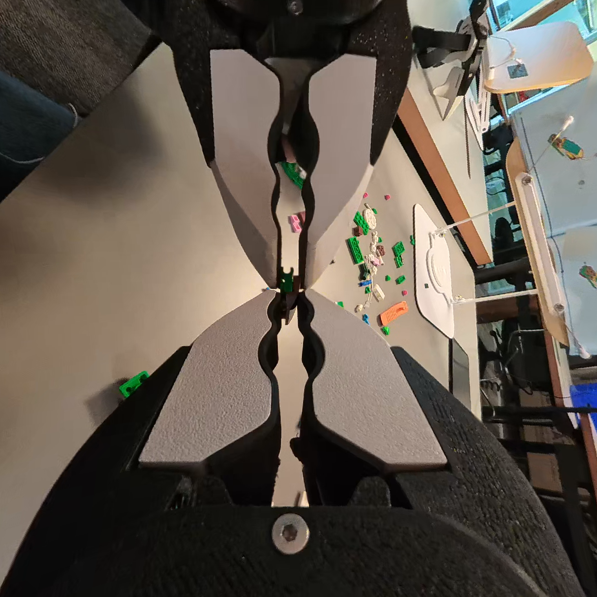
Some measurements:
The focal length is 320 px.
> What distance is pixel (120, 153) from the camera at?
8 inches.
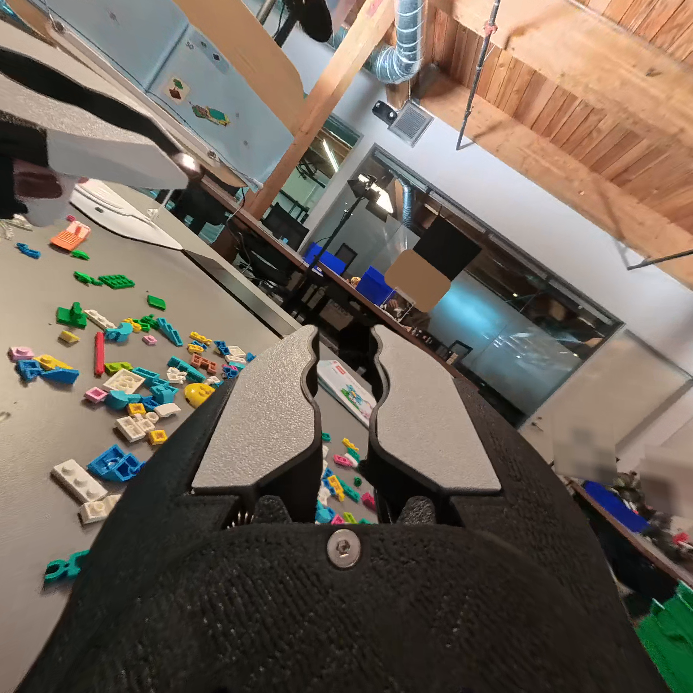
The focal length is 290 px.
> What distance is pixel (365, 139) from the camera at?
149 inches.
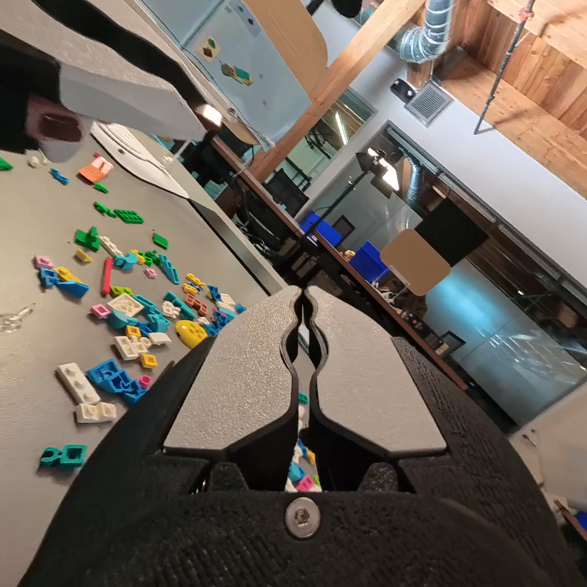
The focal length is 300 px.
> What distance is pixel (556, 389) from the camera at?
125 inches.
